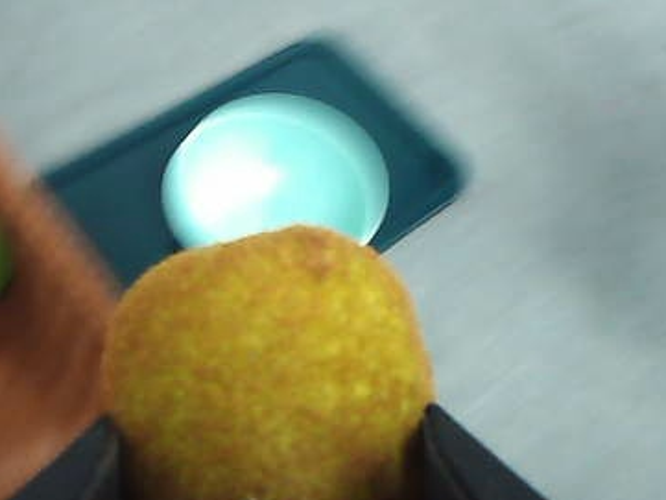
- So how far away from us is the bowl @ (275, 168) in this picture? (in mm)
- 530mm.
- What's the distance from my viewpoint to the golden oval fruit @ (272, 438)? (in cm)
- 10.2cm.
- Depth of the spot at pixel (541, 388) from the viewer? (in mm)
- 513mm.
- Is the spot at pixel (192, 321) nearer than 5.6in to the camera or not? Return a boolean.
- True
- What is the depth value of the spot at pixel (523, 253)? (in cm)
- 55.8cm.
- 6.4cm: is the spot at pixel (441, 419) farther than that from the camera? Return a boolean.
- True
